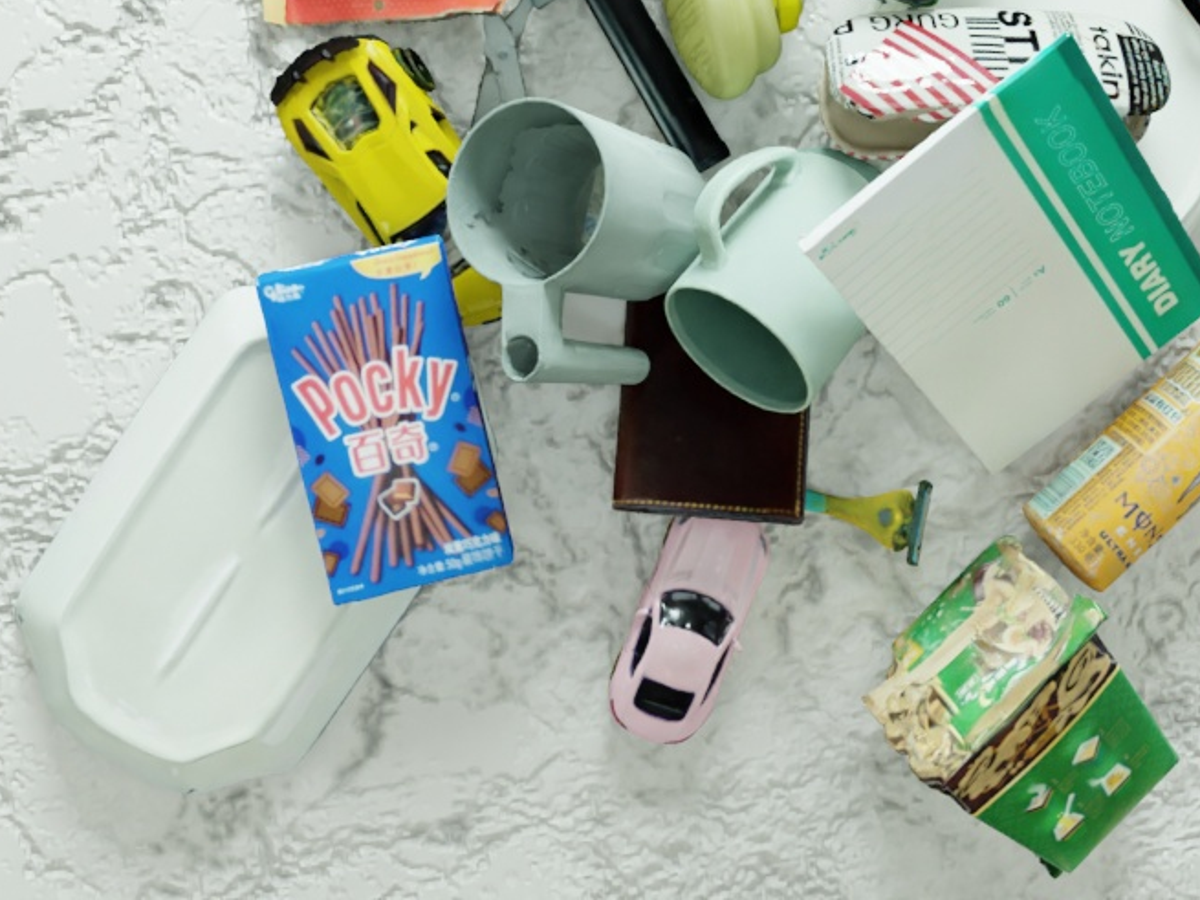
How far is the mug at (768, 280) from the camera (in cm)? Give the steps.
Endpoints: (773, 146), (773, 412)
Physical size ≈ 12.4 cm
Size in pixels = 412 - 146 = 266 px
Focal length ≈ 1680 px
Depth = focal length × physical size / size in pixels = 1680 × 12.4 / 266 = 78.3 cm
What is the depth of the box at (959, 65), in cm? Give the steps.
Endpoints: (821, 94), (1168, 67)
Physical size ≈ 16.4 cm
Size in pixels = √((1168 - 821)² + (94 - 67)²) = 348 px
Depth = focal length × physical size / size in pixels = 1680 × 16.4 / 348 = 79.2 cm
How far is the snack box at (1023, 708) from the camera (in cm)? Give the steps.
Endpoints: (923, 610), (1129, 812)
Physical size ≈ 14.1 cm
Size in pixels = √((1129 - 923)² + (812 - 610)²) = 289 px
Depth = focal length × physical size / size in pixels = 1680 × 14.1 / 289 = 82.0 cm
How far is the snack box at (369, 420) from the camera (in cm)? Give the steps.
Endpoints: (345, 254), (425, 585)
Physical size ≈ 15.7 cm
Size in pixels = √((425 - 345)² + (585 - 254)²) = 341 px
Depth = focal length × physical size / size in pixels = 1680 × 15.7 / 341 = 77.3 cm
